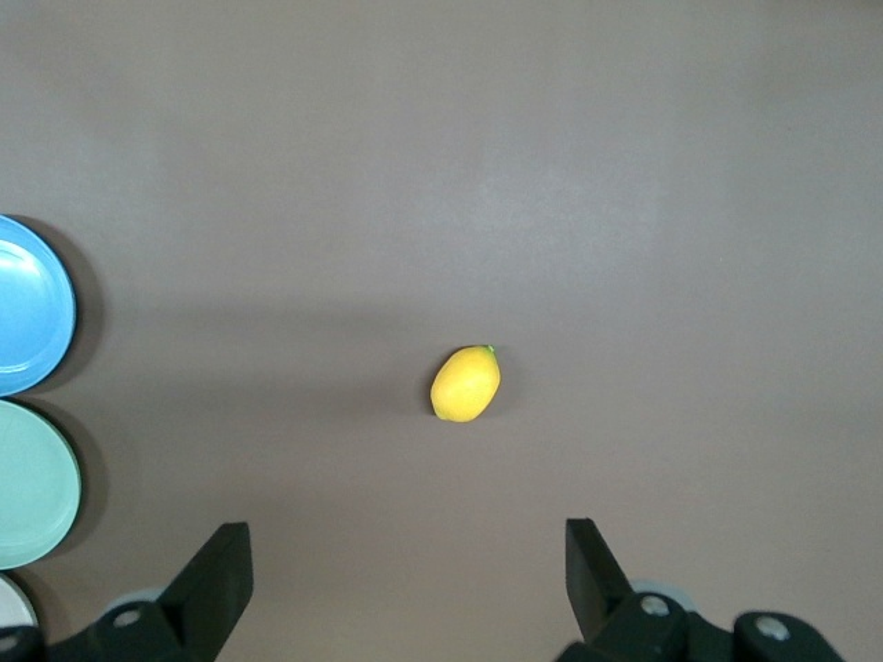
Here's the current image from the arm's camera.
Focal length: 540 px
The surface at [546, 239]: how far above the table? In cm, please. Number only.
0.0
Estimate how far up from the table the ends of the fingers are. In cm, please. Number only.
42.6
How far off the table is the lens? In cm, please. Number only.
58.0
